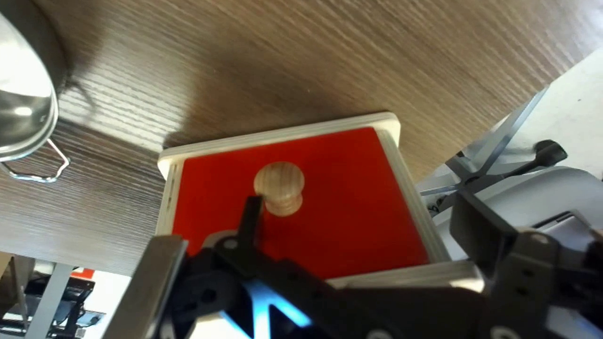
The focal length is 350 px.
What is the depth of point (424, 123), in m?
0.221
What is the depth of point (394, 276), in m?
0.139
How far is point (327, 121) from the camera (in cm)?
21.0
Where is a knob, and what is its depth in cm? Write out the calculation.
Pixel: (279, 185)
Edges: (279, 161), (279, 216)
Span in pixels = 216 - 161 = 55 px
Actual span ≈ 2.7 cm
Distance from the camera = focal length · actual span / span in pixels = 350 · 2.7 / 55 = 17.2 cm
